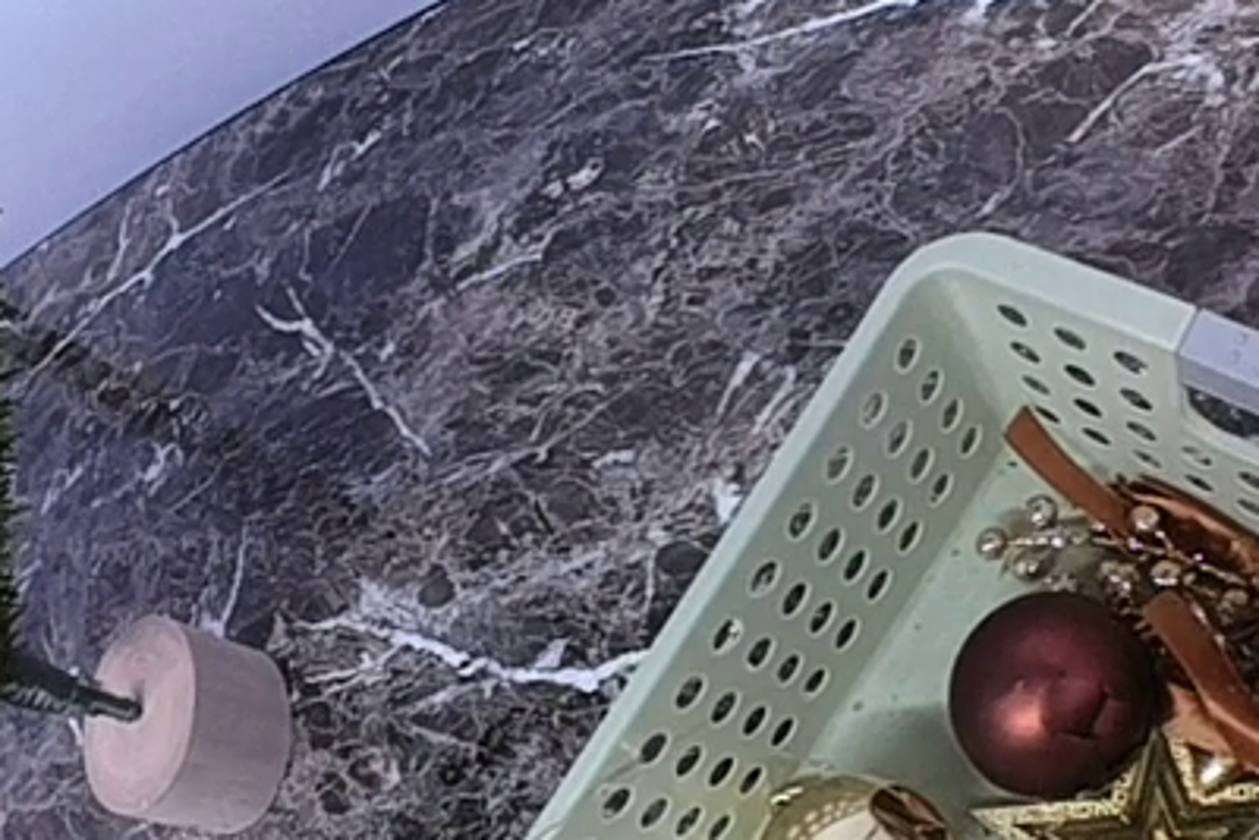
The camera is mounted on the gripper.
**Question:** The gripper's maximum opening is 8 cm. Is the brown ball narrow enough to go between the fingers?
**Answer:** yep

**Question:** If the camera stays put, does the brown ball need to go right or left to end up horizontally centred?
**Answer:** left

